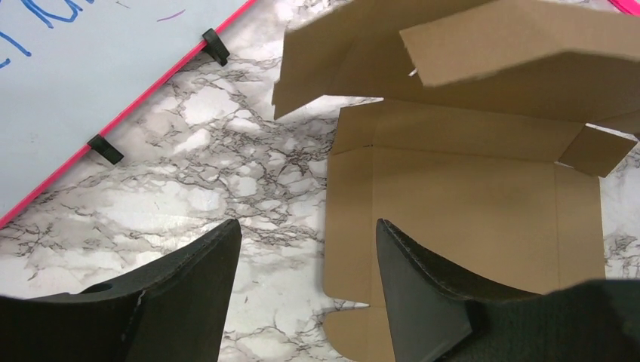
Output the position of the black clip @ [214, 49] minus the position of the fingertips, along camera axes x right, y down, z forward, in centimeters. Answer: -10.6, -16.0, 19.0
